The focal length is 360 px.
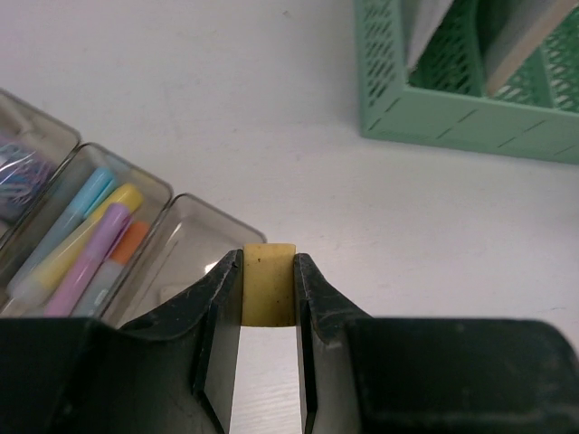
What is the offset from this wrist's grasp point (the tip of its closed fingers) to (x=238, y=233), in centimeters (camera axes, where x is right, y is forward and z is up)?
(-3.2, 15.0, 0.6)

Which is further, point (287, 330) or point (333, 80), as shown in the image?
point (333, 80)

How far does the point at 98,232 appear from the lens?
0.268 metres

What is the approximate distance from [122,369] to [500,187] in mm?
458

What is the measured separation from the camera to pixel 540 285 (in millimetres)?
385

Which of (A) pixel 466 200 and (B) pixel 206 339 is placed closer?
(B) pixel 206 339

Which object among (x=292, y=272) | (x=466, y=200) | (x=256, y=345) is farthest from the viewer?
(x=466, y=200)

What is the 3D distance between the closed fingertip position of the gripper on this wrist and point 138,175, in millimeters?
172

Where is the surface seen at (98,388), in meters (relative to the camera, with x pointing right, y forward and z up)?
(-0.021, 0.040, -0.019)

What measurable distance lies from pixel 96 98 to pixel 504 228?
0.448 meters

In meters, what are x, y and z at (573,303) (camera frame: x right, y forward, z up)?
(0.321, 0.389, -0.092)

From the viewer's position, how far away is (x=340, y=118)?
0.385 meters

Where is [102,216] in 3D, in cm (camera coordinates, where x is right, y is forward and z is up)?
(-14.0, 27.4, 0.3)

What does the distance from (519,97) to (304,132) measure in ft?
0.771

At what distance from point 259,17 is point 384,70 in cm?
15.9

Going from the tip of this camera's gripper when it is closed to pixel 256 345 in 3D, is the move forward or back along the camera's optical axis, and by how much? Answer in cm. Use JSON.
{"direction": "forward", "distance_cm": 15.9}

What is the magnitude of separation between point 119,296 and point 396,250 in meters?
0.258

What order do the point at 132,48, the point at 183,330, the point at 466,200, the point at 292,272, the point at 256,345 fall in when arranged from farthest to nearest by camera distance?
the point at 466,200
the point at 132,48
the point at 256,345
the point at 292,272
the point at 183,330

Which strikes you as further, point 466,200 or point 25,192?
point 466,200

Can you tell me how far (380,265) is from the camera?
0.352m

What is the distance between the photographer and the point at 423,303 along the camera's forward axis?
1.154ft

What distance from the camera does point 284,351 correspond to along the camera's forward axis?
313mm

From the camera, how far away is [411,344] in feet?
0.106

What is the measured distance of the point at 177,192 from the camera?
1.077ft

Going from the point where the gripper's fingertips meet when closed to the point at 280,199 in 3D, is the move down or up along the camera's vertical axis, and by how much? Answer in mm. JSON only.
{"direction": "up", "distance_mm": 37}

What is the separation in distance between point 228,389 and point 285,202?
25.1 cm

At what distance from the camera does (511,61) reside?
28.9cm
